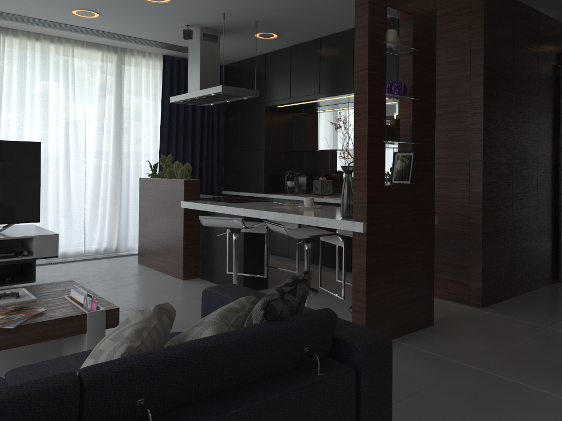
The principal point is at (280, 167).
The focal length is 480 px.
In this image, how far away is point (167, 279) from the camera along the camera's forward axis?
183 inches

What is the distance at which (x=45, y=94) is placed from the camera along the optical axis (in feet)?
17.8

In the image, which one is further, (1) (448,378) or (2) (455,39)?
(2) (455,39)

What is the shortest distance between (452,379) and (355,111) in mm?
1576

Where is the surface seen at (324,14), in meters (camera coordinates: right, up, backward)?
(0.41, 1.45, -4.61)

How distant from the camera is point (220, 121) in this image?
22.7 ft

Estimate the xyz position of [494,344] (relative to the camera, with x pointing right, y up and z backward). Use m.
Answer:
(1.32, -1.10, -3.00)

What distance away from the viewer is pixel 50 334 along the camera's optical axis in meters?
2.31

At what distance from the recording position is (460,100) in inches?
155

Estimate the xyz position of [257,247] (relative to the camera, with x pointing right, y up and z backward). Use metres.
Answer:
(-0.21, -0.71, -4.27)

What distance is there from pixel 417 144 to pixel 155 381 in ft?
8.10

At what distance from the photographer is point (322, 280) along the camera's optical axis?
4.68 meters

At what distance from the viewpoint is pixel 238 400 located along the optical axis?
51.7 inches

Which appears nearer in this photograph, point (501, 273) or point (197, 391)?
point (197, 391)

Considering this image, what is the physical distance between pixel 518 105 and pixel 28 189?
428 centimetres

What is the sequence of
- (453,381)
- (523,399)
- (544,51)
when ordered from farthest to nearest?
(544,51)
(453,381)
(523,399)

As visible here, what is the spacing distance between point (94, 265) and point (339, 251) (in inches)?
105

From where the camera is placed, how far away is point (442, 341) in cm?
305

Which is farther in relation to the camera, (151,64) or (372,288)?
(151,64)

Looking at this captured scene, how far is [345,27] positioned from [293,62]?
92cm

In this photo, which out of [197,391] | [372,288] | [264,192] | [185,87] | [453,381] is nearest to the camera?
[197,391]

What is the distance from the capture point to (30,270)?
13.4ft

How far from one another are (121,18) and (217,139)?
7.90 ft
